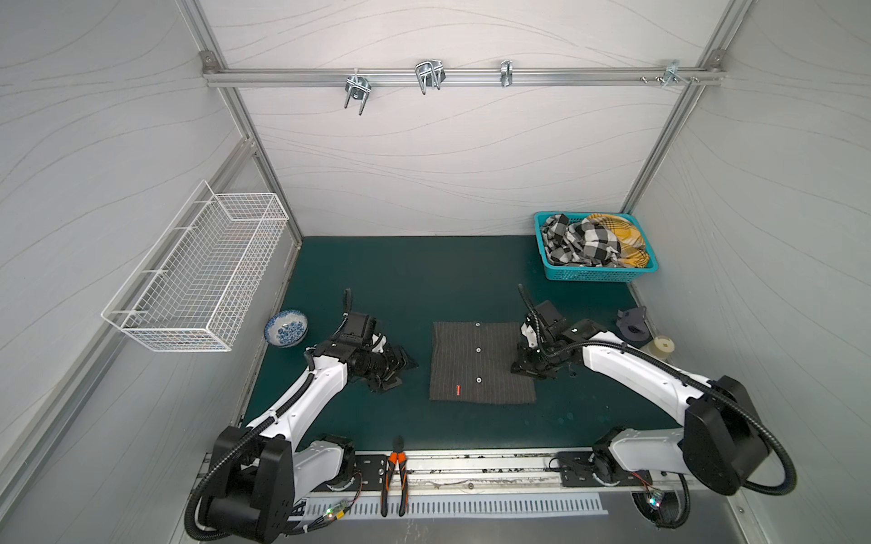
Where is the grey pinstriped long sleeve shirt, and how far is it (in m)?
(465, 369), 0.881 m
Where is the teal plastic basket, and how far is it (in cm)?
(553, 273), 107.2 cm
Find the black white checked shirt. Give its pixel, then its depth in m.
(586, 242), 1.051 m
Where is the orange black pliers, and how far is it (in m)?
(398, 455), 0.766 m
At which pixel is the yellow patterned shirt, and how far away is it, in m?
(631, 243), 1.083 m
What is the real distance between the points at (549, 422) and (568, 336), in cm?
33.6
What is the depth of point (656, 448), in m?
0.544
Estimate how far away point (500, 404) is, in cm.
84.2
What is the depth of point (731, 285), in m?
0.773
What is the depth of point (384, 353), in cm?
77.4
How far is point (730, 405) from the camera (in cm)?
41.8
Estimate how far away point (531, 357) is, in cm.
74.6
